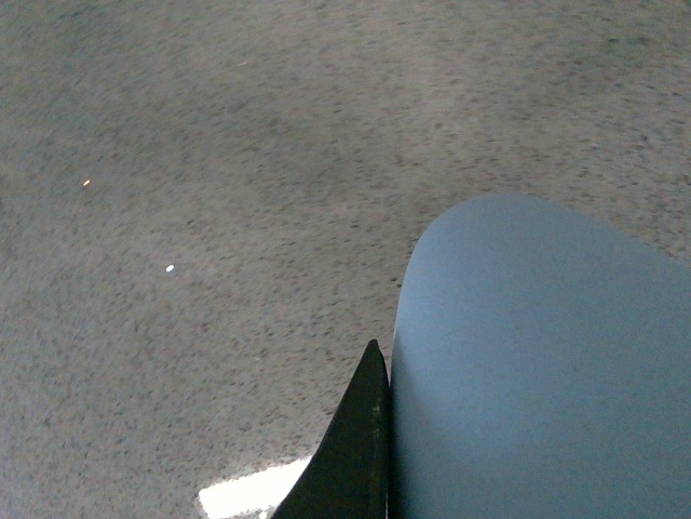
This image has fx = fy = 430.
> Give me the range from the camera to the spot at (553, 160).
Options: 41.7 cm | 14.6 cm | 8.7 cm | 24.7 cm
24.7 cm
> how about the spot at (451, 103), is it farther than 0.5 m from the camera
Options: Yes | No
No
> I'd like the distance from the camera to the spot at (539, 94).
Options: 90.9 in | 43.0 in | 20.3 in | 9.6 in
9.6 in
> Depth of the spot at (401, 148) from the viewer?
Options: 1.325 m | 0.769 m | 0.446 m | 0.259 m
0.259 m
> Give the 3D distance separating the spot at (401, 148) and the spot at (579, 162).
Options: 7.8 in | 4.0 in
4.0 in
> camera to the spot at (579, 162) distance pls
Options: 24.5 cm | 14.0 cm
24.5 cm
